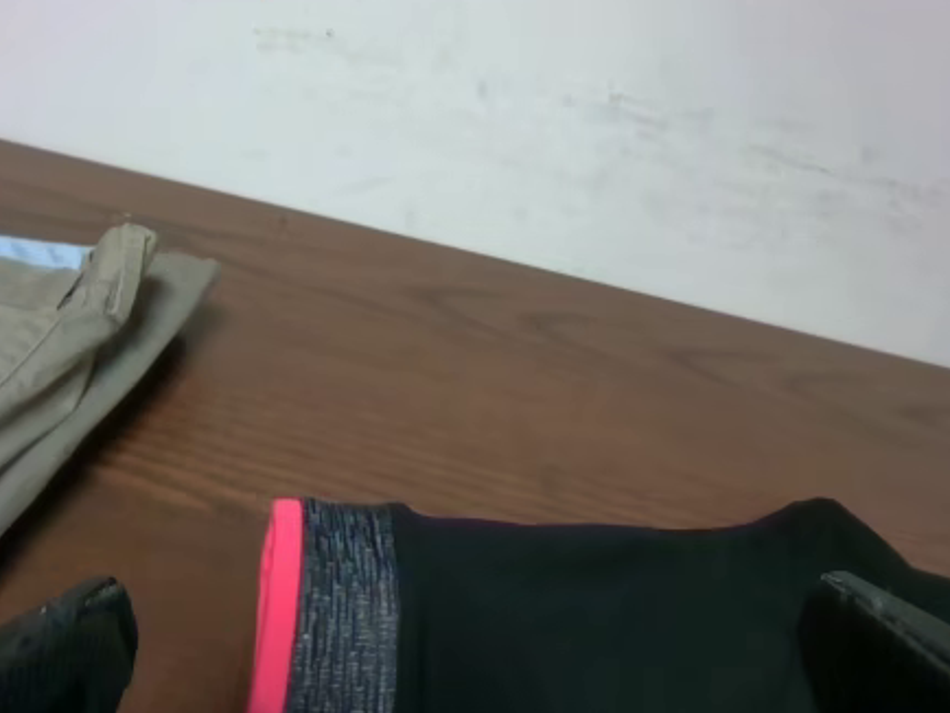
Input: Hey, is the black fabric seen at (600, 637) within 4 inches of your fingertips right now?
Output: no
